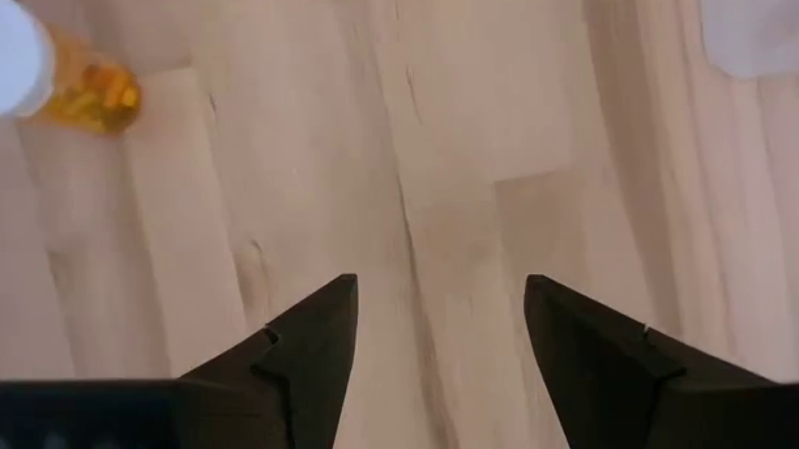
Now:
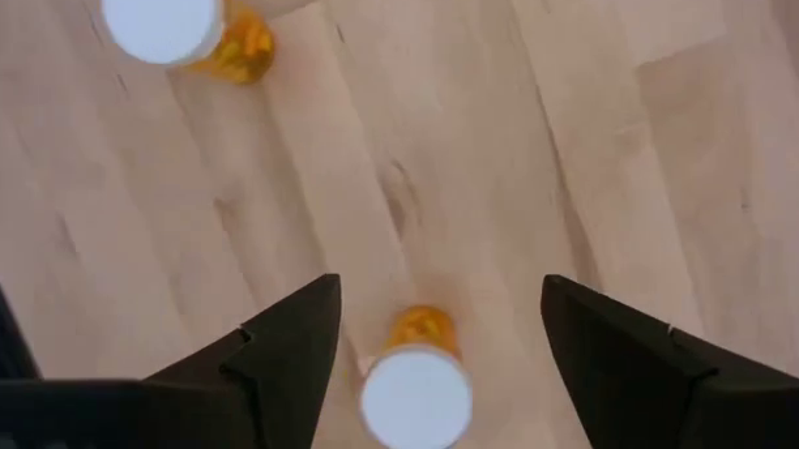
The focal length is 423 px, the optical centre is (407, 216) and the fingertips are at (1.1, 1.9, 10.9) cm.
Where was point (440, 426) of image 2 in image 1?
out of view
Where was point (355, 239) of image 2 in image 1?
[201, 313]
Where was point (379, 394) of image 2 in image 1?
out of view
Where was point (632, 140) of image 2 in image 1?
[485, 250]
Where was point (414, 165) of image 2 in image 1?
[271, 244]
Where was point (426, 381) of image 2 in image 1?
out of view
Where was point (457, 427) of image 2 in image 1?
out of view
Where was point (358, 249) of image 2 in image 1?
[204, 325]
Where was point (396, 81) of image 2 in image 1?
[262, 158]
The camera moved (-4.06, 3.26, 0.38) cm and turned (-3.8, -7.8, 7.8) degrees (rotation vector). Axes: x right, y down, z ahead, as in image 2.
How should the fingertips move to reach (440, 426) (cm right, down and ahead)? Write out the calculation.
Same point in image 1: out of view, so can't triangulate
Estimated depth ~ 14.6 cm
Right of the camera = (x - centre x) * depth / focal length = (440 - 407) * 14.6 / 423 = 1.1 cm
Down from the camera = (y - centre y) * depth / focal length = (426 - 216) * 14.6 / 423 = 7.2 cm
Offset = (right, down, depth) - fingertips = (1.1, 7.2, 14.6) - (1.1, 1.9, 10.9) = (0.0, 5.3, 3.7) cm
Between the fingers? no
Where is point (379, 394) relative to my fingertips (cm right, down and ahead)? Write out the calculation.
Same point in image 1: out of view, so can't triangulate
Estimated depth ~ 14.7 cm
Right of the camera = (x - centre x) * depth / focal length = (379 - 407) * 14.7 / 423 = -1.0 cm
Down from the camera = (y - centre y) * depth / focal length = (394 - 216) * 14.7 / 423 = 6.2 cm
Offset = (right, down, depth) - fingertips = (-1.0, 6.2, 14.7) - (1.1, 1.9, 10.9) = (-2.1, 4.3, 3.8) cm
Between the fingers? no
